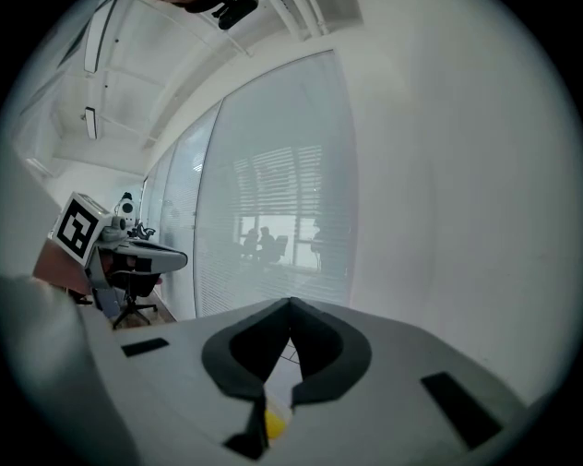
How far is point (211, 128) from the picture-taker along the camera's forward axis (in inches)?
36.91

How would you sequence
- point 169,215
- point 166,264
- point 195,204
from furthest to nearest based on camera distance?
point 169,215
point 195,204
point 166,264

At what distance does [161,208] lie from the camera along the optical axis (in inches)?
55.58

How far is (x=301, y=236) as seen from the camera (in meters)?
0.55

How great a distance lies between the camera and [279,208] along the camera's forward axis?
601 mm

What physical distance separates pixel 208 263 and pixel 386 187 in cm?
103.8

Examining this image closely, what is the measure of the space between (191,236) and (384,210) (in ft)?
4.00

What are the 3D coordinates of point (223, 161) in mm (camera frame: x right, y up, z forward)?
(-449, 470, 805)

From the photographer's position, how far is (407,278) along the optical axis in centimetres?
36.9

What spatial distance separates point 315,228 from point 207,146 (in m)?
1.14

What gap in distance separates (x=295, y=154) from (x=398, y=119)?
464 millimetres

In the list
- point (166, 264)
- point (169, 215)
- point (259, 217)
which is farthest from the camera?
point (169, 215)

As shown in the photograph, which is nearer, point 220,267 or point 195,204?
point 220,267

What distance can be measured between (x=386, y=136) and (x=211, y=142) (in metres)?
1.18

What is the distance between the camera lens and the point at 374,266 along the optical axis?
424 mm

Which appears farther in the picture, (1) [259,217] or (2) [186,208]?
(2) [186,208]

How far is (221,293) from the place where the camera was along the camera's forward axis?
775 mm

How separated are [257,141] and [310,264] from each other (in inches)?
27.46

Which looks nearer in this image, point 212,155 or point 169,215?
point 212,155

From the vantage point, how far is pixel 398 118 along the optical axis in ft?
1.23

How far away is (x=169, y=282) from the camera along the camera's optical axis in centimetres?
123.3

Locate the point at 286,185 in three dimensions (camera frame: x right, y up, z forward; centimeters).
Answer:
(-2.2, 21.1, 59.0)

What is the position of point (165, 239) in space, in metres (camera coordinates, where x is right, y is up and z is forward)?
(-1.456, -0.082, 1.280)
